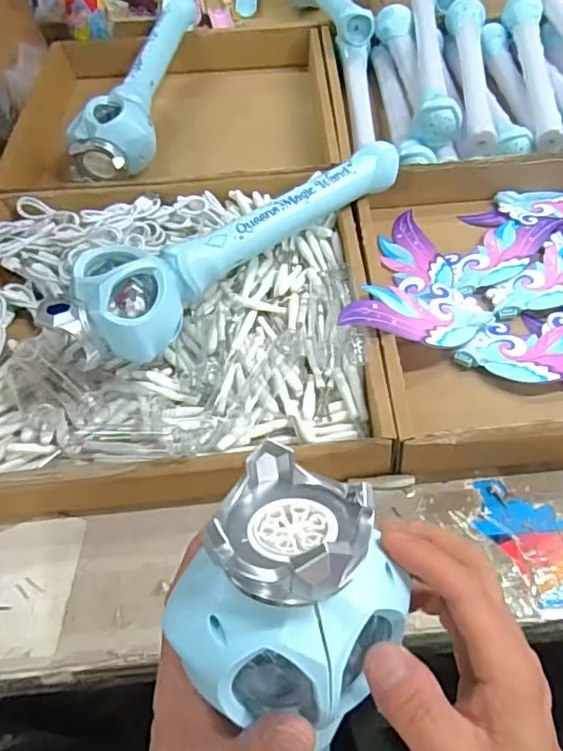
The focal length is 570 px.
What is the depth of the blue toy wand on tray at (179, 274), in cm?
53.3
